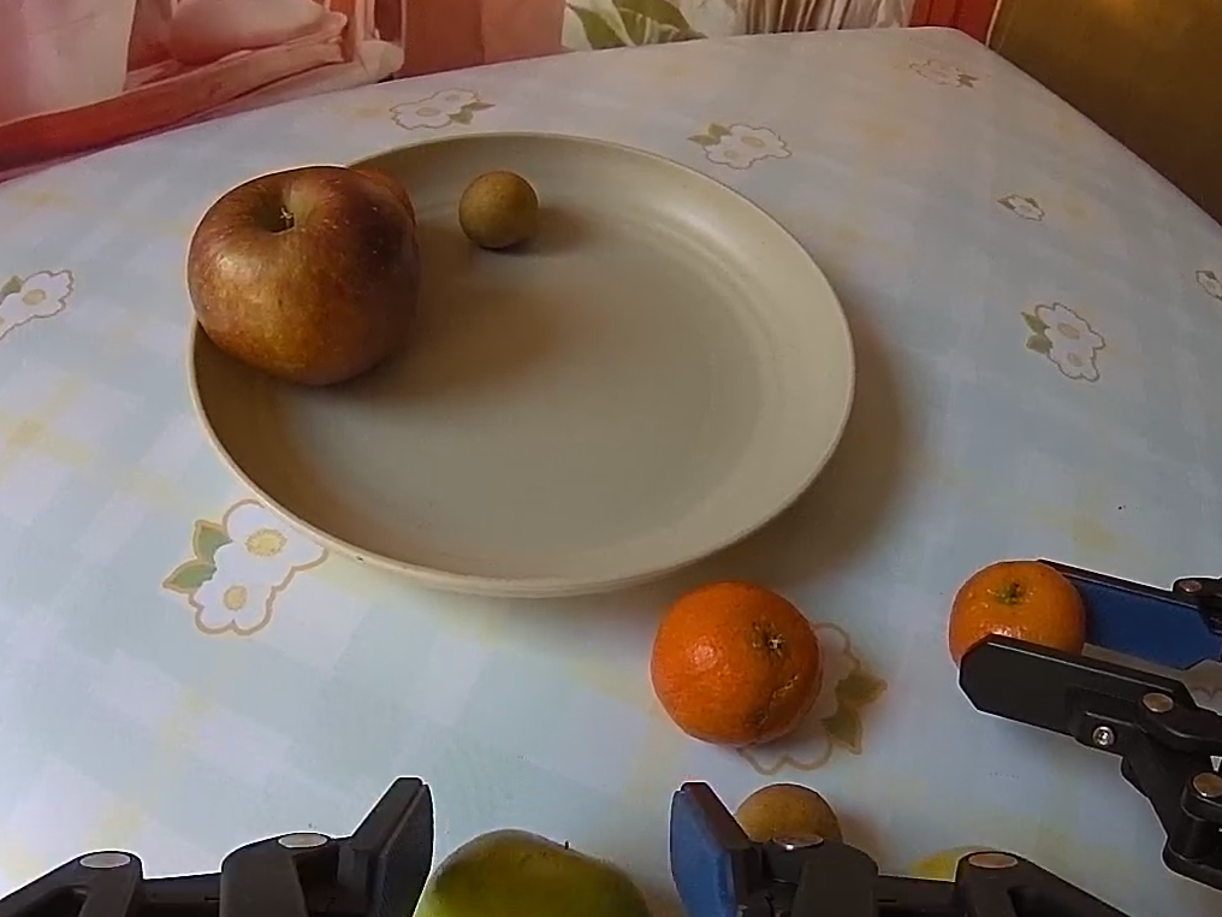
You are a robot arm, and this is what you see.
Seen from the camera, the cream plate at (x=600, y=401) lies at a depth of 10.4 in.
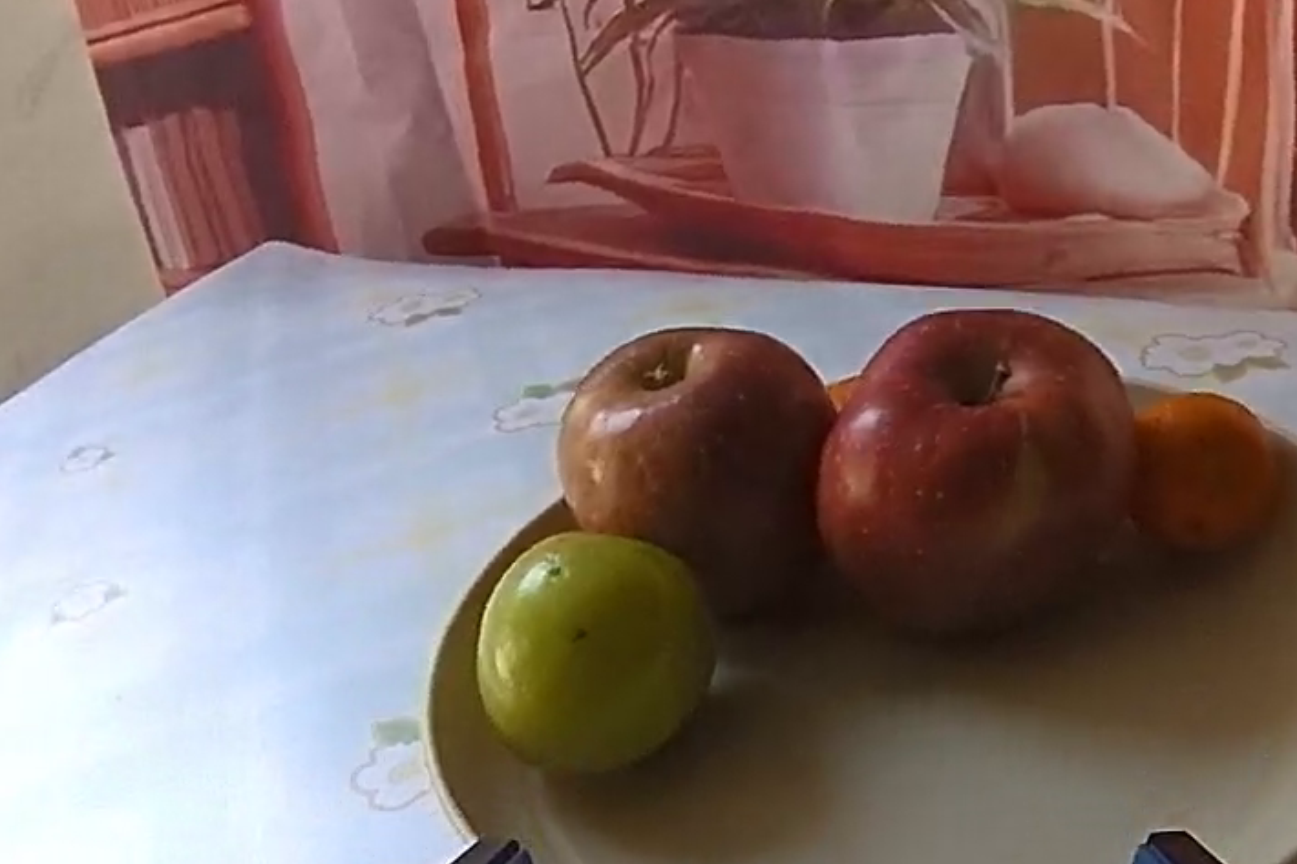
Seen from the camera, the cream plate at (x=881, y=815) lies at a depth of 9.7 in.
